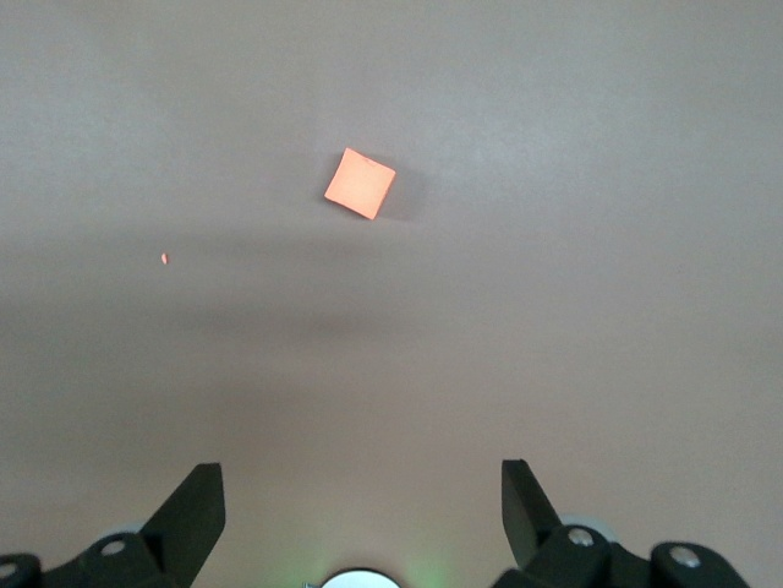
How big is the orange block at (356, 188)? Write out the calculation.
True size ≈ 5.9 cm
Opposite edges: (348, 207), (371, 160)
Apparent size = √((371 - 348)² + (207 - 160)²) = 52 px
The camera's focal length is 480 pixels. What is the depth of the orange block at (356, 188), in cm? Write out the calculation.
Distance = focal length × true size / apparent size = 480 × 5.9 / 52 = 54.5 cm
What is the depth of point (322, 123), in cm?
57.3
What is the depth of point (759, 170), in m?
0.57
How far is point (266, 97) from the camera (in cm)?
56.8
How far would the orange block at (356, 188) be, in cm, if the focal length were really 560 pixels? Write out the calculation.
Distance = focal length × true size / apparent size = 560 × 5.9 / 52 = 63.5 cm
